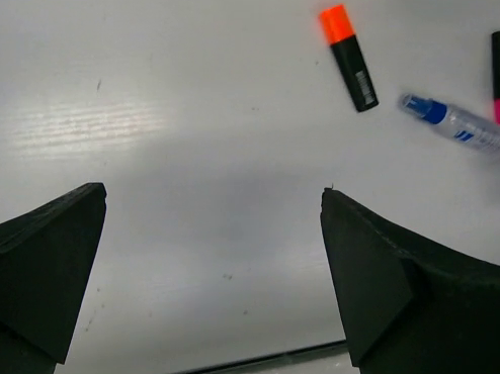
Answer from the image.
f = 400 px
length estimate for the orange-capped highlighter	0.10 m
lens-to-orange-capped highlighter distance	0.38 m
